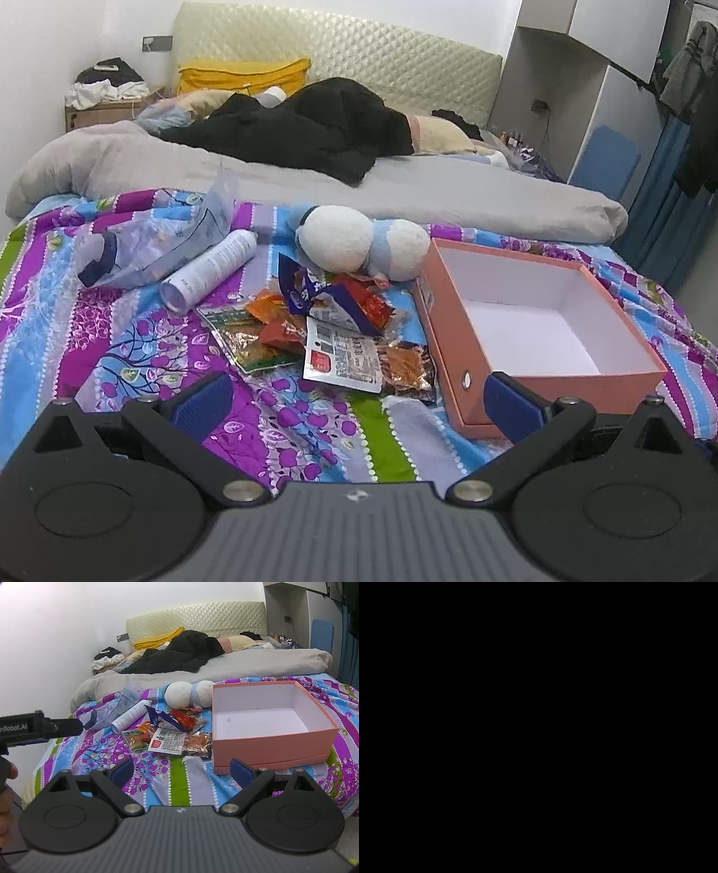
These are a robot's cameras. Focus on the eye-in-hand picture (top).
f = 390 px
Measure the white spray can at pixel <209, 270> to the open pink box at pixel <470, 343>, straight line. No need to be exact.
15 in
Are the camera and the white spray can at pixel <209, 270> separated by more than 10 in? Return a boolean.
True
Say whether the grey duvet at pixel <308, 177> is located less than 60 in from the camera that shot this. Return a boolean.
True
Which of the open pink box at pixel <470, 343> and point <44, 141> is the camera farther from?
Point <44, 141>
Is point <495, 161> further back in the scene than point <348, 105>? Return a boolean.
True
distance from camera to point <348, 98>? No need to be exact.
41 in
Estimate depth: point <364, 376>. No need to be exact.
19 in
